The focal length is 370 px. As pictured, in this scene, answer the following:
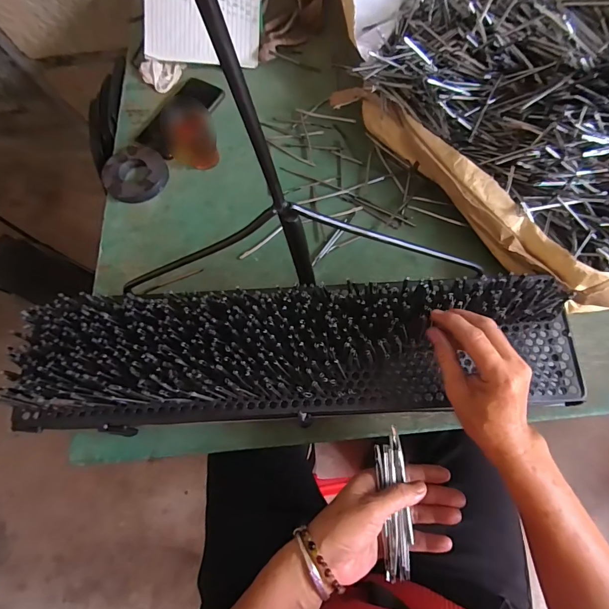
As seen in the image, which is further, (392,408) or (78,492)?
(78,492)

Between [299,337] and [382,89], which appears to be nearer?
[299,337]

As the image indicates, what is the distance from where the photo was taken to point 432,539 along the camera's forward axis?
336 mm

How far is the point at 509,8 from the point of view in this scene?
477 mm

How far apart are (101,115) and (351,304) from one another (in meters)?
0.58

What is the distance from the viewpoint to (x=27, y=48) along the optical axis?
43.56 inches

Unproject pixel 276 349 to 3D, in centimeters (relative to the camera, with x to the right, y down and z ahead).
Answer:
(-2.5, 4.4, 37.2)

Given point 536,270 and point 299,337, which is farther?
point 536,270

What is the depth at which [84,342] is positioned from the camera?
404 mm

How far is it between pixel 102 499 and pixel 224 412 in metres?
0.92

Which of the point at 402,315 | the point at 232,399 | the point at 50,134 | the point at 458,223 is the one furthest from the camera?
the point at 50,134

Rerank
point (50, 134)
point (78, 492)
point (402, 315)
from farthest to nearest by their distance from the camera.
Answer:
1. point (50, 134)
2. point (78, 492)
3. point (402, 315)

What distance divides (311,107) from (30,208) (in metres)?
1.22

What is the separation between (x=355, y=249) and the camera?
54.9 cm

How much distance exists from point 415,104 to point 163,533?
116.6 cm

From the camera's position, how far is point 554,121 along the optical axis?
1.376 feet

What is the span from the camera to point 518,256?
45.3 centimetres

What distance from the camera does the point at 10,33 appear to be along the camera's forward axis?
1074 millimetres

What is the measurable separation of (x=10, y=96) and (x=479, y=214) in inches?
56.87

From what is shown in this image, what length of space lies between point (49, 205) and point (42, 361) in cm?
126.3

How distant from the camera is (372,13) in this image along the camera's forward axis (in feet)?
2.16

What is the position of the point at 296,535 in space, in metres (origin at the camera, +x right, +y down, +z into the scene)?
(-0.005, 0.200, 0.329)

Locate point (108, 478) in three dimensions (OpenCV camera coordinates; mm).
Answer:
(-525, 474, 1084)
